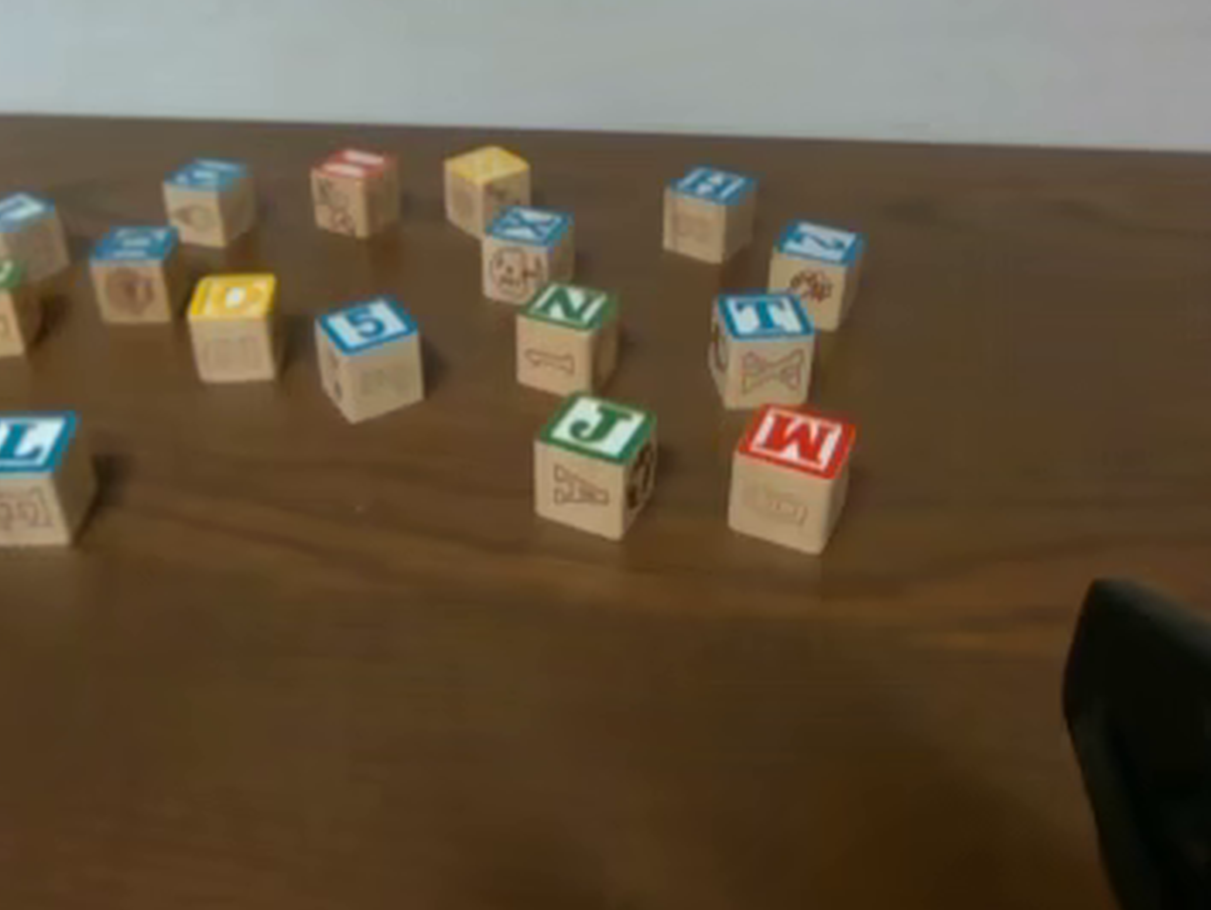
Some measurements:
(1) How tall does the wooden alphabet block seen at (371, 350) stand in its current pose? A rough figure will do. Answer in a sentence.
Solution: In this pose, the height of the wooden alphabet block seen at (371, 350) is 3cm.
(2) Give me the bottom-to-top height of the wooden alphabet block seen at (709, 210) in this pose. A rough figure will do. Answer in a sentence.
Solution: As it sits, the wooden alphabet block seen at (709, 210) is 3cm tall.
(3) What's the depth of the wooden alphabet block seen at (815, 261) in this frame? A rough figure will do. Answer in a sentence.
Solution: The camera sees the wooden alphabet block seen at (815, 261) at a depth of 43cm.
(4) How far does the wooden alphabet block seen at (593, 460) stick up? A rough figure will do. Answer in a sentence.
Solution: The wooden alphabet block seen at (593, 460) rises 3cm from the table.
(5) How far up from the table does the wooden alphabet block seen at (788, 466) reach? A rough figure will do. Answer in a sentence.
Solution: As it sits, the wooden alphabet block seen at (788, 466) is 3cm tall.
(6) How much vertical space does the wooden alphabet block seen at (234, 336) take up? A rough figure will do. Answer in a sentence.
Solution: The wooden alphabet block seen at (234, 336) rises 3cm from the table.
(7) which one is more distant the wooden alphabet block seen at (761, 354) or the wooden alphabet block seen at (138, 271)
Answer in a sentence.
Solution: Between the wooden alphabet block seen at (761, 354) and the wooden alphabet block seen at (138, 271), the object deeper in the scene is the wooden alphabet block seen at (138, 271).
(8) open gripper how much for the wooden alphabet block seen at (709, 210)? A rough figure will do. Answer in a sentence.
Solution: A gripper closing on the wooden alphabet block seen at (709, 210) needs an opening of about 4cm.
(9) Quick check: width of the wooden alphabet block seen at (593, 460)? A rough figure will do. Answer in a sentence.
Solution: Width-wise, the wooden alphabet block seen at (593, 460) comes in at 4cm.
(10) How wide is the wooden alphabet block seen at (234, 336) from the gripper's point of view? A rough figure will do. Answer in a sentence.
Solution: A grasp on the wooden alphabet block seen at (234, 336) requires a jaw opening of about 3cm.
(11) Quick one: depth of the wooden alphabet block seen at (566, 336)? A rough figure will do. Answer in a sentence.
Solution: The scene depth at the wooden alphabet block seen at (566, 336) is 40cm.
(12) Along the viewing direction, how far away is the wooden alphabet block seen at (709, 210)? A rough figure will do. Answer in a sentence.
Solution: The scene depth at the wooden alphabet block seen at (709, 210) is 48cm.
